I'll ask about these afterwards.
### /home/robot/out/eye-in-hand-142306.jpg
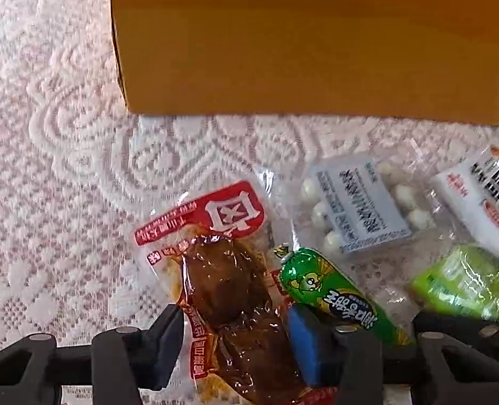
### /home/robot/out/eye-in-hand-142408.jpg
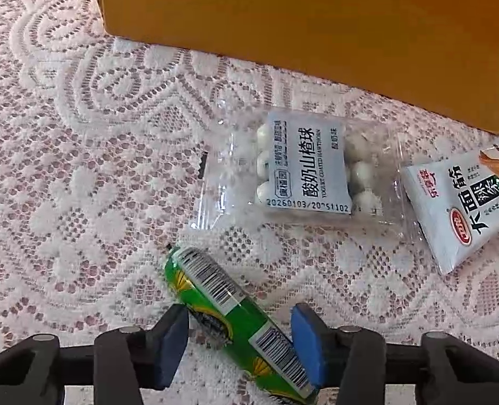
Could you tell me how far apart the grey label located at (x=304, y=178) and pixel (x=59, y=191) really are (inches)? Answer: 5 inches
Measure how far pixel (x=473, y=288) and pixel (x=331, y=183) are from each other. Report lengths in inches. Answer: 4 inches
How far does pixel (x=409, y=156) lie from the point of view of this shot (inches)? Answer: 9 inches
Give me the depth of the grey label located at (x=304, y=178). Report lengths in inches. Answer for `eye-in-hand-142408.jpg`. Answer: 7 inches
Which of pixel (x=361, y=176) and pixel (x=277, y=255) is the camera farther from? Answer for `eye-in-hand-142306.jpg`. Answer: pixel (x=361, y=176)
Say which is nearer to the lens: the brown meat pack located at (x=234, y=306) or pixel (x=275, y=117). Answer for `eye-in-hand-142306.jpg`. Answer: the brown meat pack located at (x=234, y=306)
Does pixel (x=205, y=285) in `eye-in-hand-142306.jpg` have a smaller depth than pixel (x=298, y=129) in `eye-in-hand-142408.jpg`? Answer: yep
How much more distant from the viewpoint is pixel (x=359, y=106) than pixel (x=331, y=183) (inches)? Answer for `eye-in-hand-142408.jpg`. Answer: 2 inches
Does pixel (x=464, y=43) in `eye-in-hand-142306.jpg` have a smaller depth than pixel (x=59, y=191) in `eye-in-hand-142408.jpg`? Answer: nope
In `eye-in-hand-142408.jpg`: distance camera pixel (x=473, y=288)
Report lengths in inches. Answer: 8 inches
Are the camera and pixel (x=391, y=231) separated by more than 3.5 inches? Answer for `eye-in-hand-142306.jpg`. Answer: yep
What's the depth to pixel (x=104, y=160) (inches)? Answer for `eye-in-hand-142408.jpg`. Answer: 8 inches
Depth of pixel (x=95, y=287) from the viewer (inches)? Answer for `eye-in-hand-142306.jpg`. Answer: 7 inches
